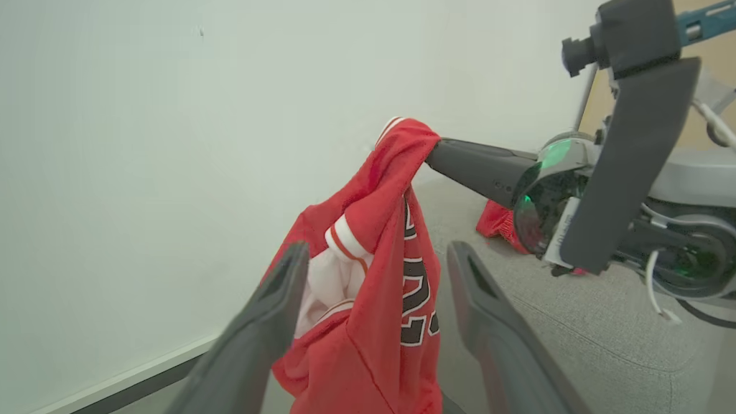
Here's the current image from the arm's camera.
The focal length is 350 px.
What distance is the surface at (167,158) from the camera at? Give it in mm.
520 millimetres
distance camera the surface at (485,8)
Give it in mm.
841 millimetres
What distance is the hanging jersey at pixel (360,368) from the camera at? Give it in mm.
210 millimetres
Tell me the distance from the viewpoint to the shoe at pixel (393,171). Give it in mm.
I don't see the shoe anywhere in the frame.
